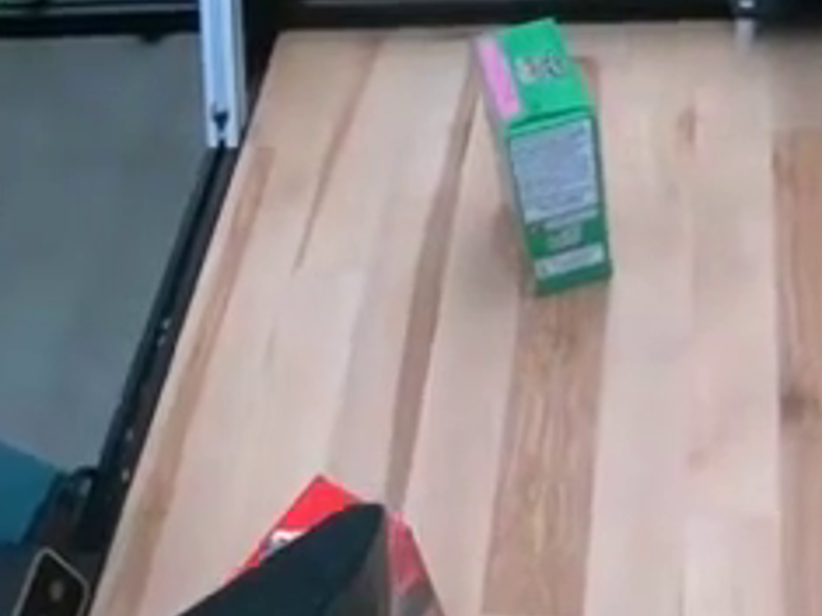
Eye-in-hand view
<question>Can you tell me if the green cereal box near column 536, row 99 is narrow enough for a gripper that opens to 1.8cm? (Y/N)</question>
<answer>N</answer>
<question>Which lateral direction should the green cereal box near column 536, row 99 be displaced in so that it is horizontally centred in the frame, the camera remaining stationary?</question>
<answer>left</answer>
